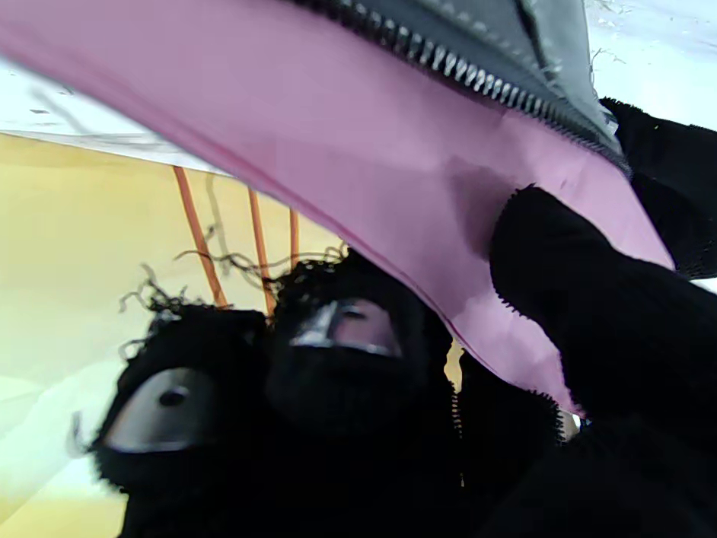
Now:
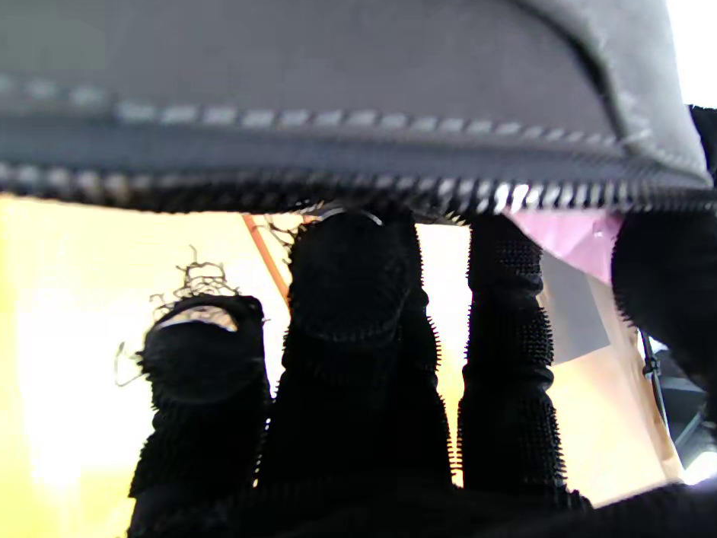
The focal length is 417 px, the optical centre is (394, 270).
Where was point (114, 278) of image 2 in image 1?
[37, 276]
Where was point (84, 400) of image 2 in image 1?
out of view
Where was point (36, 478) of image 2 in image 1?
out of view
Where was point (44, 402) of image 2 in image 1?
out of view
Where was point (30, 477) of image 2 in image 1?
out of view
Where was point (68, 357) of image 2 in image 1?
out of view
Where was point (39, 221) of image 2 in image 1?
out of view
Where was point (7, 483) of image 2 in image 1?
out of view
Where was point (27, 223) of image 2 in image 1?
out of view
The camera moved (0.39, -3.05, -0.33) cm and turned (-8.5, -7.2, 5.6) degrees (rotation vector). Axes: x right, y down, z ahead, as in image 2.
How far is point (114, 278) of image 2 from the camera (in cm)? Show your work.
Match in image 1: (37, 276)
Lens distortion: small
Without the rotation = (37, 276) rotated by (8.5, 7.2, -5.6) degrees = (118, 246)
Shift in y = 246 - 278 = -32 px
Pixels from centre = 246 - 270 = -24 px
Depth = (focal length * move down - pixels from centre * move ahead) / shift = (417 * (-3.05) - (-24) * (-0.33)) / (-32) = (-1271.85 - 7.92) / (-32) = -1279.77 / (-32) = 40.0 cm
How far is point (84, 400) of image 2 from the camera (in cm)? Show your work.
Match in image 1: out of view, so can't triangulate
Depth by eye: about 35.3 cm
